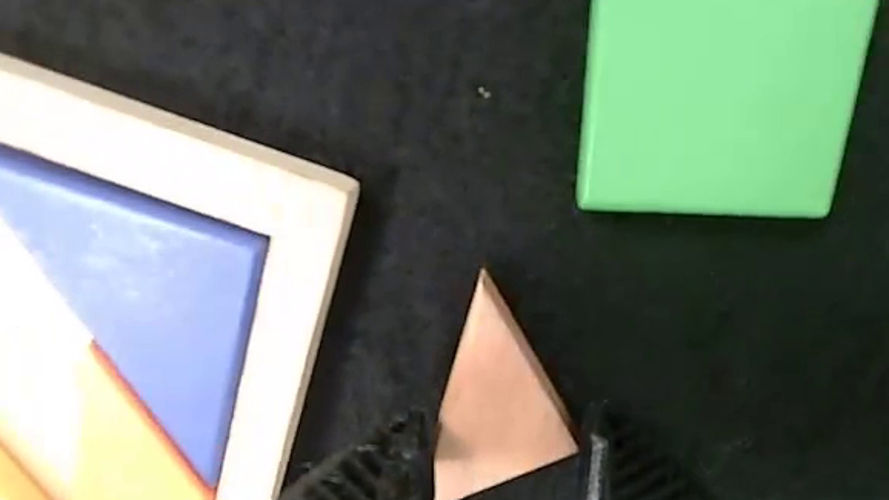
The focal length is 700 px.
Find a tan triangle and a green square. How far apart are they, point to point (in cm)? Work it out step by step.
Tan triangle: pixel (503, 413), depth: about 12.2 cm
Green square: pixel (725, 82), depth: about 9.4 cm
Difference in the image plane: about 5.5 cm
Depth difference = 12.2 - 9.4 = 2.8 cm
Total distance = sqrt(difference in the image plane^2 + depth difference^2) = sqrt(5.5^2 + 2.8^2) = 6.2 cm
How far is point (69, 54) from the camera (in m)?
0.105
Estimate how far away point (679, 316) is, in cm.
11.9
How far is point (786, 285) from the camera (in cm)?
11.6
